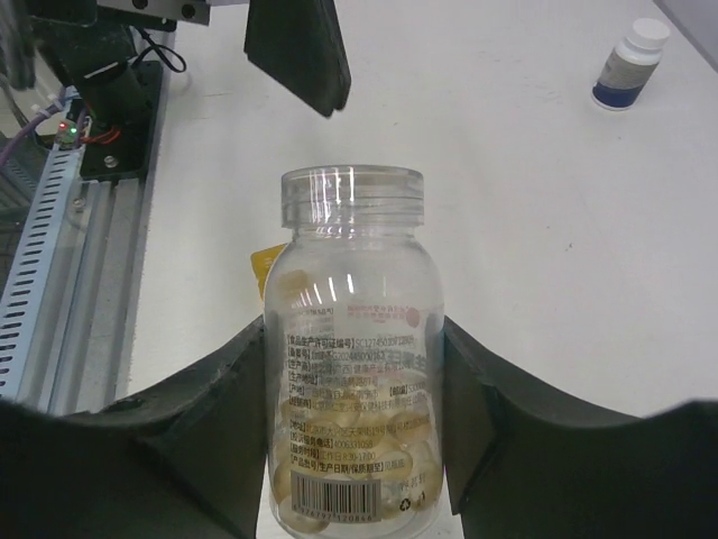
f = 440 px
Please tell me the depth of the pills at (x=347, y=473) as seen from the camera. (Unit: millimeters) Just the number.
104

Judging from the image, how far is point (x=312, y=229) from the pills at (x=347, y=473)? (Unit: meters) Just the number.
0.059

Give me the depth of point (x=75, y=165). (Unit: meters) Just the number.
0.484

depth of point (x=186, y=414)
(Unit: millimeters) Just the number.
69

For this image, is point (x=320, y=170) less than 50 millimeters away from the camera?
no

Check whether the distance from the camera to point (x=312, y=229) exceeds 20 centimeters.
no

